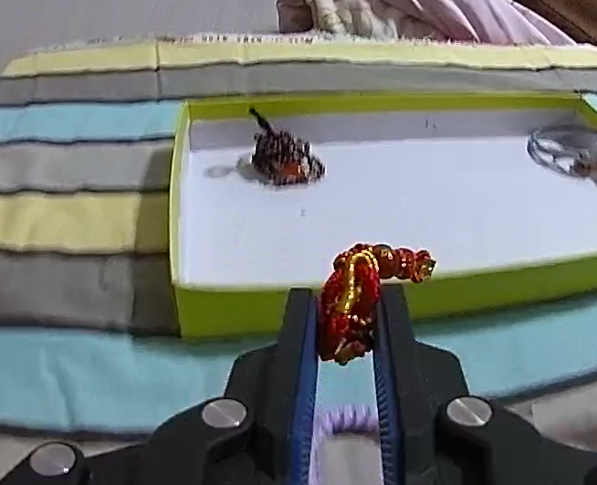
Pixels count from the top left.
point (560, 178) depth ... 337 mm
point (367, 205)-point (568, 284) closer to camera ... Point (568, 284)
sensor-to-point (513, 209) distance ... 313 mm
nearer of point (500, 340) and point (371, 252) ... Point (371, 252)
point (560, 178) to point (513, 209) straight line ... 55 mm
